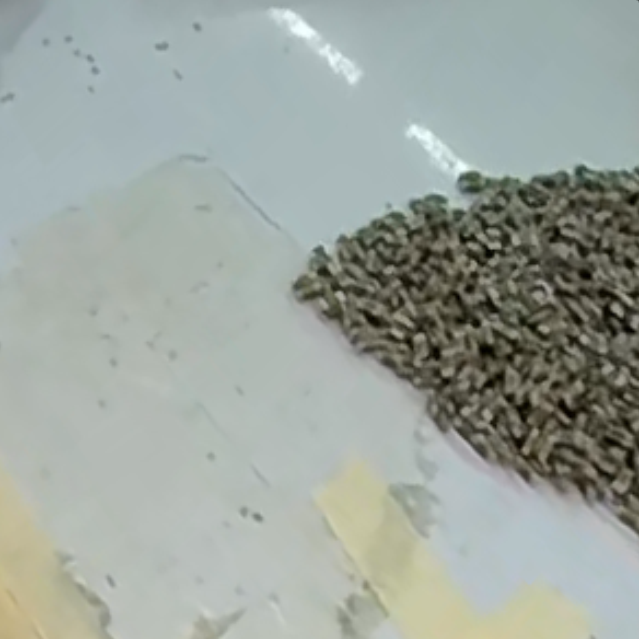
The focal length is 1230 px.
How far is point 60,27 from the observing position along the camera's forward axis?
329 millimetres

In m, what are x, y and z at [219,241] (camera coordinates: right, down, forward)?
(-0.023, -0.018, 0.286)

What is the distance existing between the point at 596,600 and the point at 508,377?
48 millimetres

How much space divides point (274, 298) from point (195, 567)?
0.069 m

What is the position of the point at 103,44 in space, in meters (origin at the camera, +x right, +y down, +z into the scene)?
(-0.058, -0.074, 0.328)

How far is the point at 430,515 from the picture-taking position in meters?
0.249

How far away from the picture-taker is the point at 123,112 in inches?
12.28

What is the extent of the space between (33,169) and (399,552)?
13.0 centimetres

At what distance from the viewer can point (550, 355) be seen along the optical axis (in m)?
0.264

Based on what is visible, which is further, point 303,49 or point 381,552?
point 303,49

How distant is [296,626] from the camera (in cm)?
23.0

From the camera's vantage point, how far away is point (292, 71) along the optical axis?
0.339 m

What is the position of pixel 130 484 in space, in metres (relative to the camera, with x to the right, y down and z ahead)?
(-0.038, 0.033, 0.243)

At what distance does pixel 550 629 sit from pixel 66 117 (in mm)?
169

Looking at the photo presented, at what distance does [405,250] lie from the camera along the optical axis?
0.284m

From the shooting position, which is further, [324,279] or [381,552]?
[324,279]

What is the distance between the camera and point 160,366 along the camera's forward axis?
26.4 centimetres

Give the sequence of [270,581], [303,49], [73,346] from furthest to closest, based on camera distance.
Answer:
[303,49], [73,346], [270,581]

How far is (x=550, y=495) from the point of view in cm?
25.4

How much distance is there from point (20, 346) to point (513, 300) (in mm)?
108

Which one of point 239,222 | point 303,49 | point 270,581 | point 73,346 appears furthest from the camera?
point 303,49

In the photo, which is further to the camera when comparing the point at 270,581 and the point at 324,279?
the point at 324,279
